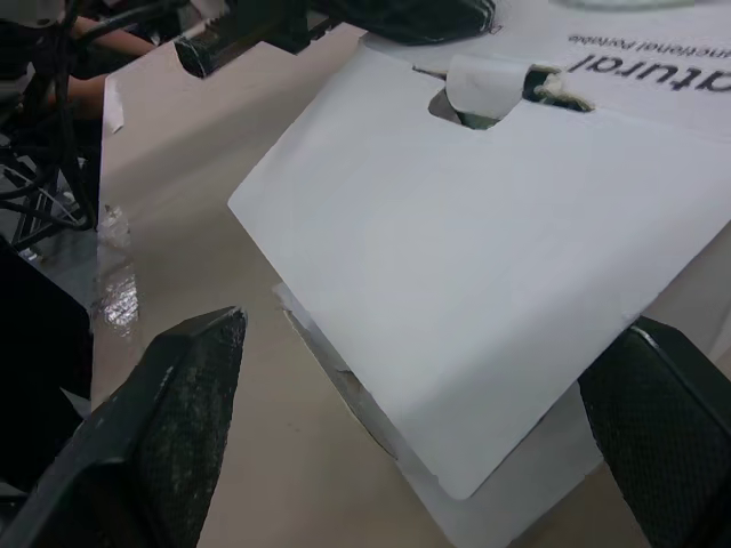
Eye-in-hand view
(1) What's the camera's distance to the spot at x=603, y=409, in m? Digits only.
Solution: 0.080
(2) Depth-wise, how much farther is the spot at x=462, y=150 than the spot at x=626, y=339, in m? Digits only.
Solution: 0.039
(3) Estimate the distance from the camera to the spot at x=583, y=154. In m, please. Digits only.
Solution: 0.095
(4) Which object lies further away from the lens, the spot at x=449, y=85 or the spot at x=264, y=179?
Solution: spot at x=264, y=179
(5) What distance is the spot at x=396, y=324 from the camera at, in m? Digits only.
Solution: 0.095
